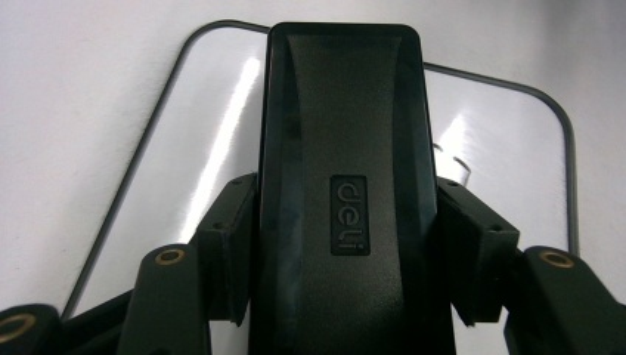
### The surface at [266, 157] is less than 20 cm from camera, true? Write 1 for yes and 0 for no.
1

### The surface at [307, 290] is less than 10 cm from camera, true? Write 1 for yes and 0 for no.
1

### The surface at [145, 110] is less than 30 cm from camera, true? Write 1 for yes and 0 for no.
1

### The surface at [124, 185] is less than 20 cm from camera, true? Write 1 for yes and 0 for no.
1

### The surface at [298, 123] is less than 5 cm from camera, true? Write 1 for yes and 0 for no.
0

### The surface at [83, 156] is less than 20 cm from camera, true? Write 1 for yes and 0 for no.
1

